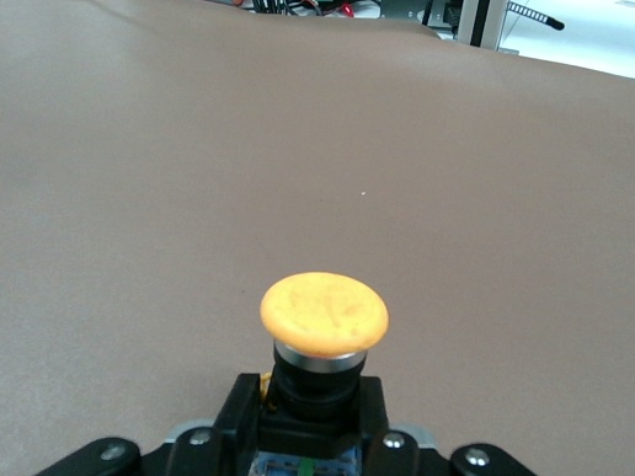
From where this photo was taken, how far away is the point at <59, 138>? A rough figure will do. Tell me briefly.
Its depth is about 37 cm.

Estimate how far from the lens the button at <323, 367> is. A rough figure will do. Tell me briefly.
13 cm.

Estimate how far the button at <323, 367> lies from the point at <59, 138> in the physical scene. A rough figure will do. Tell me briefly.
About 33 cm apart.

